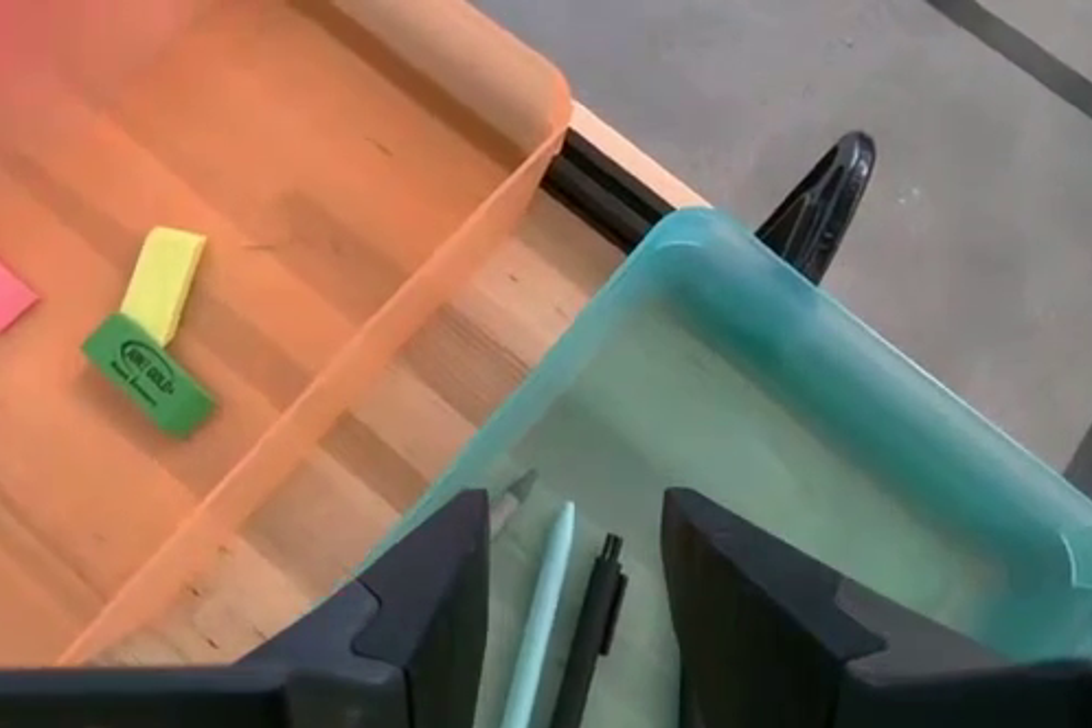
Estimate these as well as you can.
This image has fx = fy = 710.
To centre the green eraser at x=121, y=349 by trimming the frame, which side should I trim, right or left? Right
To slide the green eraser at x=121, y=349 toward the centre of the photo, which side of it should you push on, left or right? Left
